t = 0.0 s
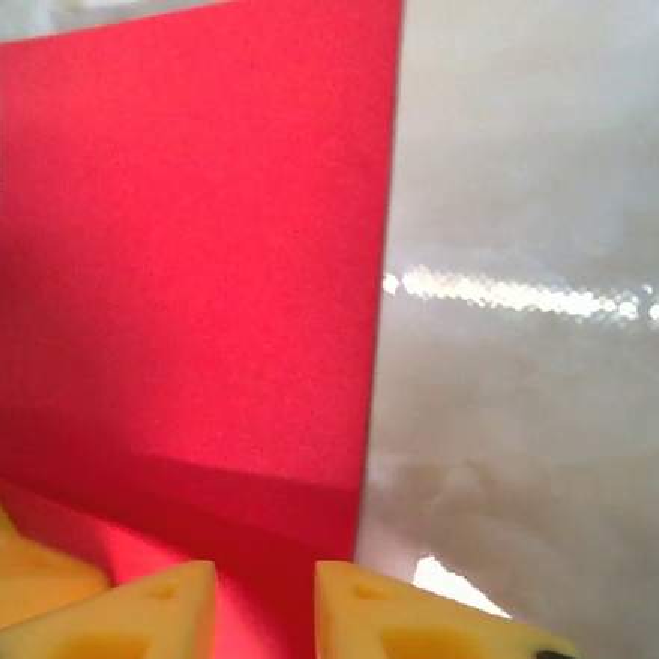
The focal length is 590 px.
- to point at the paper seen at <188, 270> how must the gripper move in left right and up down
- Just 1.6 cm left and 3.6 cm up.
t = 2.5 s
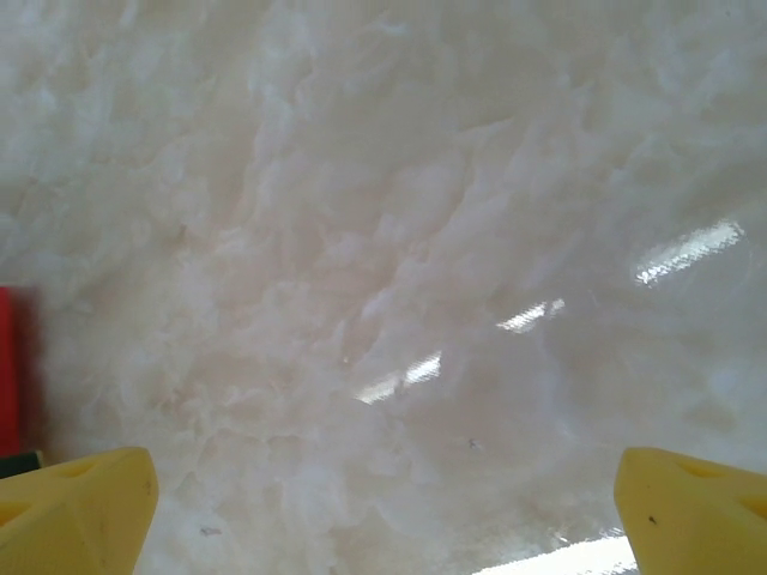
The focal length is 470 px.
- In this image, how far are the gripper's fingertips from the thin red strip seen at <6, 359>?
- Around 30.5 cm, I'd say.
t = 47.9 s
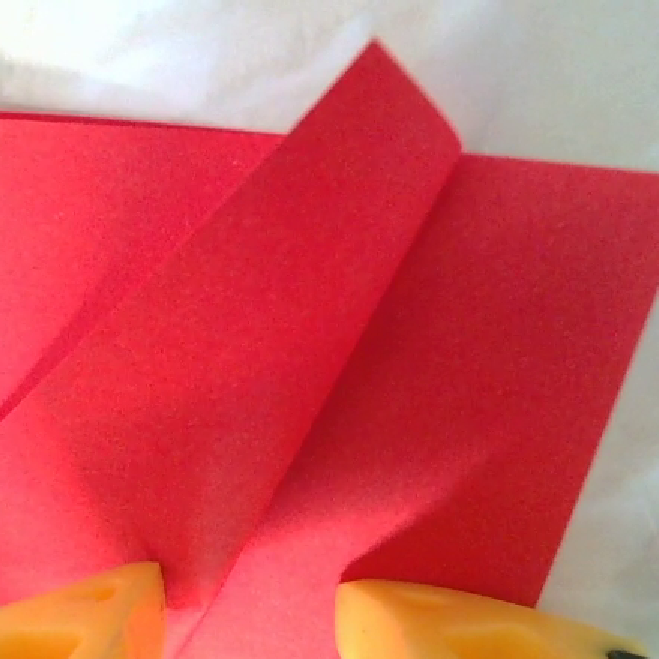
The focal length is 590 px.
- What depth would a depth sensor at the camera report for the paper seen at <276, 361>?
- Maybe 6.9 cm.
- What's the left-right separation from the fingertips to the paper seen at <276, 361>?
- It comes to 0.1 cm right.
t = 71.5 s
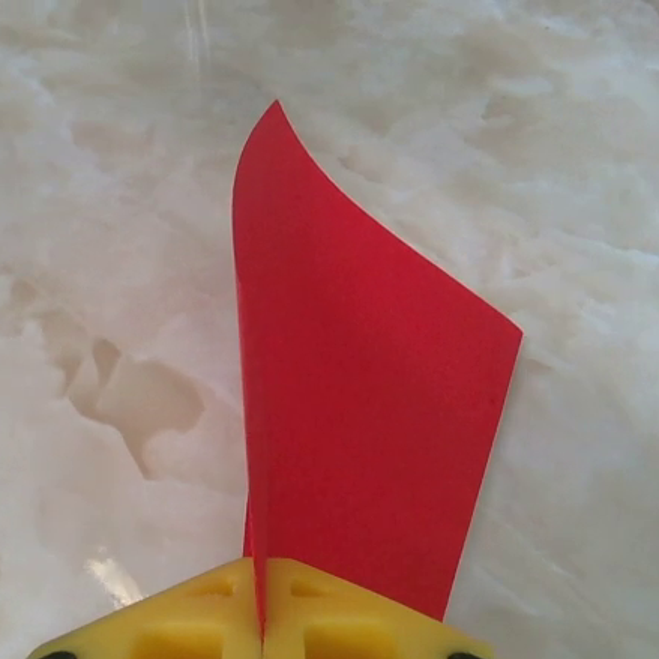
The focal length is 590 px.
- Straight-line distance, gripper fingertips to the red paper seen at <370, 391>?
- My estimate: 7.8 cm.
